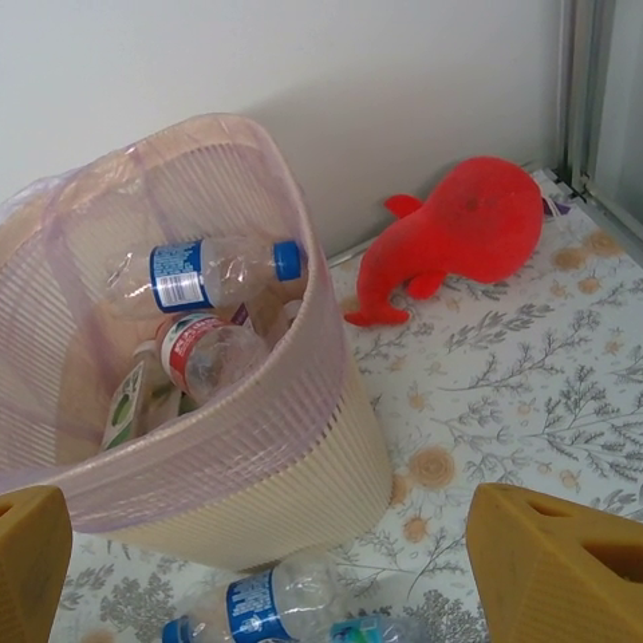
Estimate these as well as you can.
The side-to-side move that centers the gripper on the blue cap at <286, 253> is 15 millimeters right.
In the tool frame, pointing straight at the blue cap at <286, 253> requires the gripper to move down.
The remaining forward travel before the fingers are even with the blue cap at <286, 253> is 320 millimeters.
